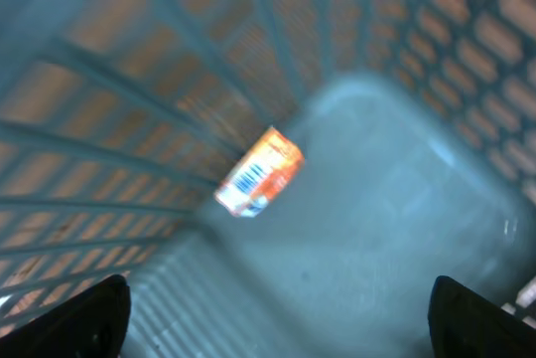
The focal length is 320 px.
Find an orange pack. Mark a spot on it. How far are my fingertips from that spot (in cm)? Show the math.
Where the fingertips would meet: at (270, 294), depth ~ 9.5 cm
Orange pack: at (265, 170), depth ~ 25.8 cm
Forward = object depth - fingertip depth = 25.8 - 9.5 = 16.3 cm
Right of the fingertips ~ -0.6 cm
Down from the fingertips ~ -4.1 cm
Straight-line distance = sqrt(forward**2 + right**2 + down**2) = sqrt(16.3**2 + (-0.6)**2 + (-4.1)**2) = 16.8 cm
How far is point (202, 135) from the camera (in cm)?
21.5
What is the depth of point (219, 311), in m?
0.308
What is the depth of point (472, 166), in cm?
28.1
